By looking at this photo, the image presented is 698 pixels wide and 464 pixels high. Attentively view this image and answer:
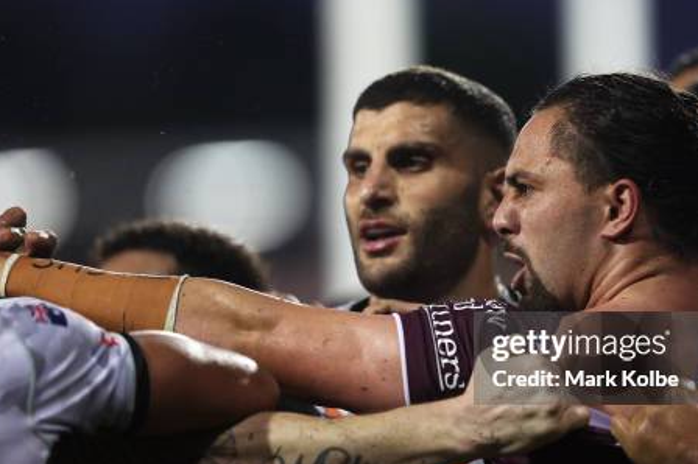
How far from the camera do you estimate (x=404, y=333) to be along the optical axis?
455cm

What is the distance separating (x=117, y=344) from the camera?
3874 millimetres

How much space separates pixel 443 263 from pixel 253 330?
94.5 inches

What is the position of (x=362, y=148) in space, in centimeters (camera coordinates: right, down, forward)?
(4, -23, 711)

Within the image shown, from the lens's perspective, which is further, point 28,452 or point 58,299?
point 58,299

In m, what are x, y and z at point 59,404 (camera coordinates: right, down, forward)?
(-0.41, 0.25, 3.73)

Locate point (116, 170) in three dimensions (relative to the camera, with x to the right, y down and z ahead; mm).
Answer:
(-1451, -383, 16215)

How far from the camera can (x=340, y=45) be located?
16.3 meters

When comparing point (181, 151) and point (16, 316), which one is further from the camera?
point (181, 151)

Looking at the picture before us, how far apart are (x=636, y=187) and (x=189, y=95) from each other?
13.1 meters

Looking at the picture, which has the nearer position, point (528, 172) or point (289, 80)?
point (528, 172)

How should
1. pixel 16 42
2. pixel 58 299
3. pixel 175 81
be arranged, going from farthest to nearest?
pixel 175 81
pixel 16 42
pixel 58 299

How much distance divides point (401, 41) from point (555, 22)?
1023mm

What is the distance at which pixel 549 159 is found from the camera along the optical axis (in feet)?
15.5

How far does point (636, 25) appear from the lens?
49.8ft

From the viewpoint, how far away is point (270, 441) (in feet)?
13.5

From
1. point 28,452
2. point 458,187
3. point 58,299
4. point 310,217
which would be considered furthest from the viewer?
point 310,217

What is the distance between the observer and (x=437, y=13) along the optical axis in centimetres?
1688

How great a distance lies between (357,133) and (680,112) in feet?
8.29

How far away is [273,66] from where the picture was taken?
59.6 ft

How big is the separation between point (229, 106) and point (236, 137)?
1006mm

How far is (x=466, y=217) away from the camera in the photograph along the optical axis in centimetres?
706

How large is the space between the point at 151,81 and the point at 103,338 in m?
14.3
